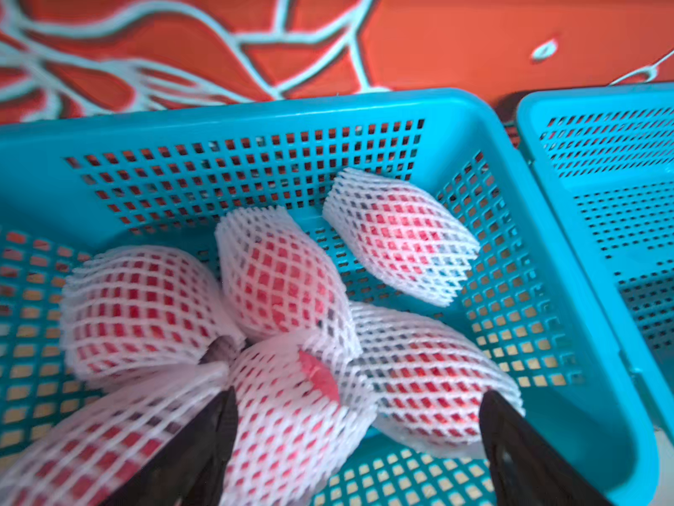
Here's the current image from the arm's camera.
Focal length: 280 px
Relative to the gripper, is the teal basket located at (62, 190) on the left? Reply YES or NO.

YES.

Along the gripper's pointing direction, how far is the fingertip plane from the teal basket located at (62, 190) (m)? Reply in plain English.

About 0.126m, forward only.

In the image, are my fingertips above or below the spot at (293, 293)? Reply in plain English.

The fingertips appear below the spot at (293, 293) in the image.

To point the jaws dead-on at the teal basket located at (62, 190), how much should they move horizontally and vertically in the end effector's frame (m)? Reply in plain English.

Move the gripper 0.204m to the left and 0.031m up.

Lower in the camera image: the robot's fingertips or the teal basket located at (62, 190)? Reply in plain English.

In the camera image, the robot's fingertips appear lower than the teal basket located at (62, 190).

